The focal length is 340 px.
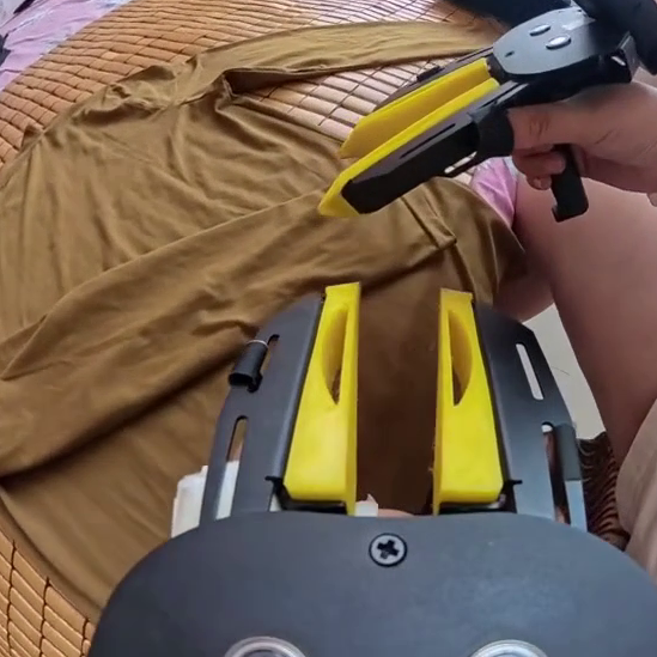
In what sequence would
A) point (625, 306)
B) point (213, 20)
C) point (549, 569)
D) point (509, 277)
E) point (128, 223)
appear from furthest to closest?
point (213, 20) → point (509, 277) → point (128, 223) → point (625, 306) → point (549, 569)

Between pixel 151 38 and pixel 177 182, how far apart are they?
35.8 cm

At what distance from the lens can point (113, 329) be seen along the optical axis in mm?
212

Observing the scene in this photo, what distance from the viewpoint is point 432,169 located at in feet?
0.393

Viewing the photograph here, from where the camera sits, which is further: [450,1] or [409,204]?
[450,1]

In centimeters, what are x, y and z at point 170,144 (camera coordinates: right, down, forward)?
(-15.5, -16.2, 27.0)

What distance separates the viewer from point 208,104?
281mm

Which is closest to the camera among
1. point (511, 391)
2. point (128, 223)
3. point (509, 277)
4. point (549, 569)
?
point (549, 569)

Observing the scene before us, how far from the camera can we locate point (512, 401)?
0.072 metres

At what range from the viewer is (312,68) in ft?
0.987

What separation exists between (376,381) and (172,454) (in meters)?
0.132

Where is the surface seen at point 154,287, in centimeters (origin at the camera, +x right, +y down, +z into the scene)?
(-12.2, -2.5, 22.1)

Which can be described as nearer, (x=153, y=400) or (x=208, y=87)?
(x=153, y=400)

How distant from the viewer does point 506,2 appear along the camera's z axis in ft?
1.125

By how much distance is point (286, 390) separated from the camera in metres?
0.083

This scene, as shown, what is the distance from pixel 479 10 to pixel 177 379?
0.728 m

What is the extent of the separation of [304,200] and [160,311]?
5.09 inches

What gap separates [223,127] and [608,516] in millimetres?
482

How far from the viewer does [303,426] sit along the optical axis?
0.251 feet

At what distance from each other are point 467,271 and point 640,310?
134mm

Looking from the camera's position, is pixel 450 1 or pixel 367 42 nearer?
pixel 367 42

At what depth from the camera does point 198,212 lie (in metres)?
0.243

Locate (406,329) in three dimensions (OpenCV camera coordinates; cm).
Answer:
(5.0, 0.1, 21.5)
